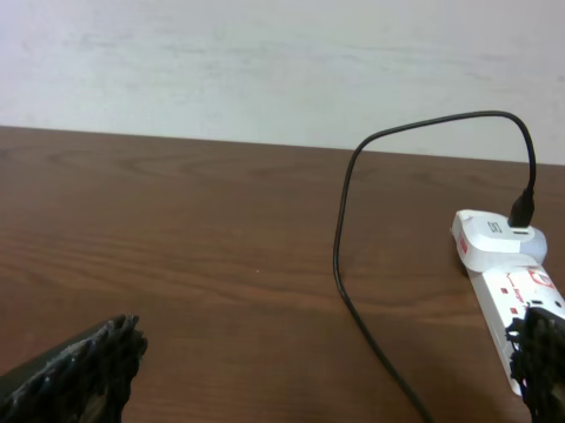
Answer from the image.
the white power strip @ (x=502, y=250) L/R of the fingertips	Right
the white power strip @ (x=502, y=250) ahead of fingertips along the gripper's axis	205 millimetres
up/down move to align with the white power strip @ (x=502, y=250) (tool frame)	Down 93 millimetres
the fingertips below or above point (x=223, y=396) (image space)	Above
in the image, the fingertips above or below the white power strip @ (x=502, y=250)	Below
